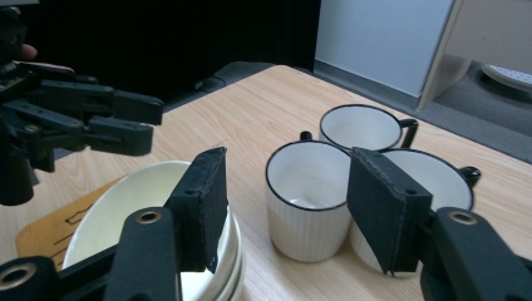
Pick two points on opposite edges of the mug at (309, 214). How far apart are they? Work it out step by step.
True size ≈ 13.7 cm
Opposite edges: (306, 132), (311, 261)
Size in the image = √((311 - 306)² + (261 - 132)²) = 129 px
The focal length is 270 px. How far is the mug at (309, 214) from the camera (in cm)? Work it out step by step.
Depth = focal length · true size / size in the image = 270 · 13.7 / 129 = 28.7 cm
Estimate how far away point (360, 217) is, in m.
0.090
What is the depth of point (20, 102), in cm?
17.9
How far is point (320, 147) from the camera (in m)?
0.278
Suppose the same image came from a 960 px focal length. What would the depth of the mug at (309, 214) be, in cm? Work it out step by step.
Depth = focal length · true size / size in the image = 960 · 13.7 / 129 = 102.0 cm
